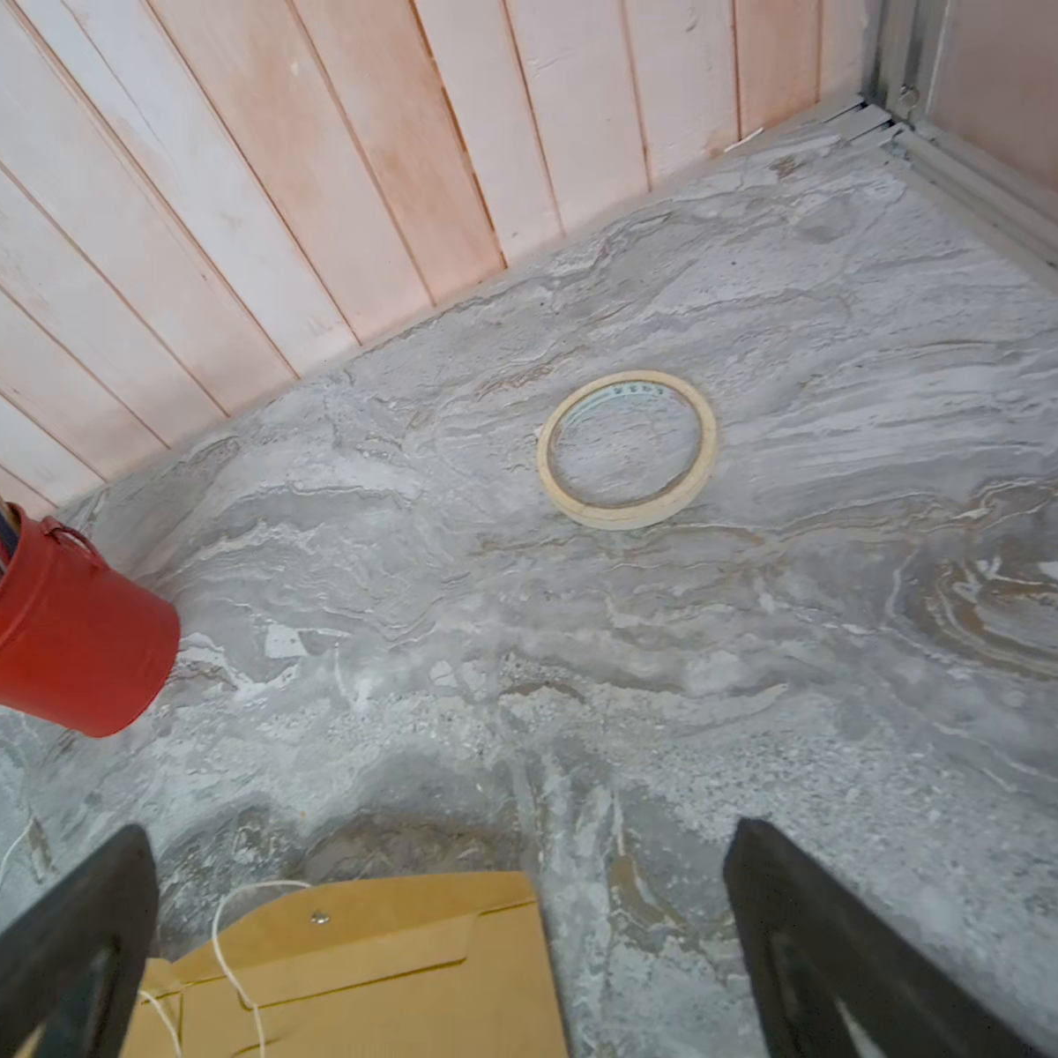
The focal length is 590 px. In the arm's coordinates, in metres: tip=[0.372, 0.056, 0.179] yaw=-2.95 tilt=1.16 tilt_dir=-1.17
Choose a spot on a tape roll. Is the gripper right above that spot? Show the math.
Tape roll: at (622, 517)
Spot straight below the gripper: (650, 938)
Offset right in the picture ≈ 0.019 m (measured in the arm's xy plane; from this camera angle, the point appears left of the landing spot)
Offset up in the picture ≈ 0.168 m
Picture right, in the arm's axes = (cos(yaw), sin(yaw)) = (cos(-2.95), sin(-2.95)) = (-0.982, -0.190)
Picture up, in the arm's axes = (-sin(yaw), cos(yaw)) = (0.190, -0.982)
Move = offset right × picture right + offset up × picture up = 0.019 × (-0.982, -0.190) + 0.168 × (0.190, -0.982) = (0.013, -0.169) m
Goal = tip + move = (0.372, 0.056) + (0.013, -0.169) = (0.385, -0.113) m
Length of the move = √(0.013² + (-0.169)²) = 0.169 m
Lined up (within 0.02 m)? 0.169 ≥ 0.02, so no
